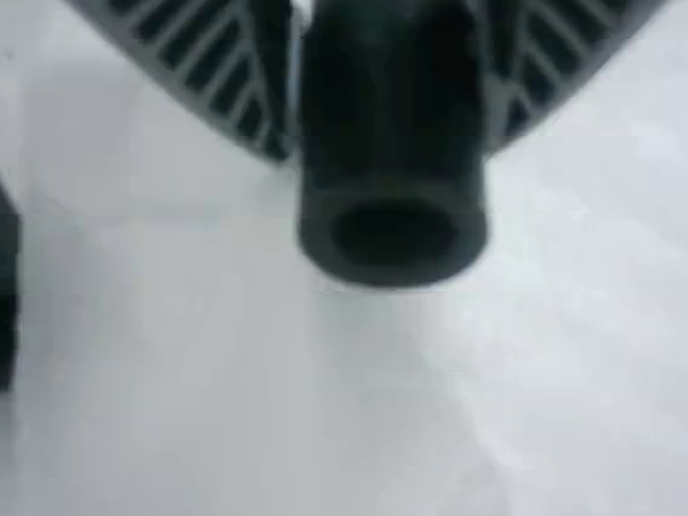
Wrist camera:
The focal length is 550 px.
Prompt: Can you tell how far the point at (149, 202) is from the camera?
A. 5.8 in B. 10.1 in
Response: A.

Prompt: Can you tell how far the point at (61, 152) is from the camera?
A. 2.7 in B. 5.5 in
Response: B.

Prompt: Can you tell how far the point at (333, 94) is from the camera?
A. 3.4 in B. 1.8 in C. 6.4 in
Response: A.

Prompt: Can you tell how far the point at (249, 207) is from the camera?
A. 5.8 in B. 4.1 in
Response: A.

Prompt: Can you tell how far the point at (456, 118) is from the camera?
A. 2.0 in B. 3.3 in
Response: B.

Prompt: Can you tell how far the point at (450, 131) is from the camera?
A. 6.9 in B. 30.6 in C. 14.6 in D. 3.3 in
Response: D.

